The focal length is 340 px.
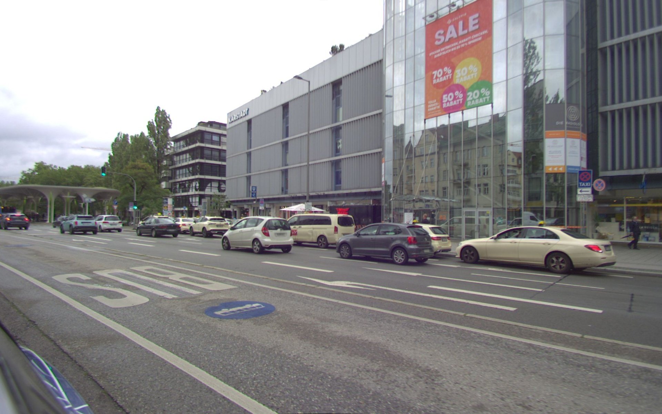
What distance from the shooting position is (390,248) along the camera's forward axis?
39.2ft

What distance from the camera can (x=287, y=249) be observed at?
14.0 m

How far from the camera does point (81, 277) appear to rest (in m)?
7.70

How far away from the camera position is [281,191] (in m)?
50.9

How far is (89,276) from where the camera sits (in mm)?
7732

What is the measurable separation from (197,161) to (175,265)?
73.1m

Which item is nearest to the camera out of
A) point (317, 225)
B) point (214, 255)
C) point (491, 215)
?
point (214, 255)

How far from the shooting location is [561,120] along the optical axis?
18.9 m

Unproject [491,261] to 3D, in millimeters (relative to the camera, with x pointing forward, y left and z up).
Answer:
(12217, -5897, -1927)

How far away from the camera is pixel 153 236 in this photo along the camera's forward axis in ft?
82.5

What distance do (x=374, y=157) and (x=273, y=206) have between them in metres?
23.6

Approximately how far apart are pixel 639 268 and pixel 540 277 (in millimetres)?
4661

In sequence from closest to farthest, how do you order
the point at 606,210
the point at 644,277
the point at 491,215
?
the point at 644,277
the point at 491,215
the point at 606,210

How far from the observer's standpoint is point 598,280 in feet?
31.4

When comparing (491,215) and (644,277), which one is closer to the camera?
(644,277)

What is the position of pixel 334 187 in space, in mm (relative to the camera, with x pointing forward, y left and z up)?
(42082, -1019, 2216)

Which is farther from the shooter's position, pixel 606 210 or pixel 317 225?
pixel 606 210

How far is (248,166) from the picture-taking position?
59.8 m

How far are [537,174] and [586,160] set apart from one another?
3207mm

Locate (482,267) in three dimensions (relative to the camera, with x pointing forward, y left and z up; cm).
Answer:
(1216, -555, -213)

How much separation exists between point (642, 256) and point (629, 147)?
7.93 m

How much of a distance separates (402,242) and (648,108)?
19.9m
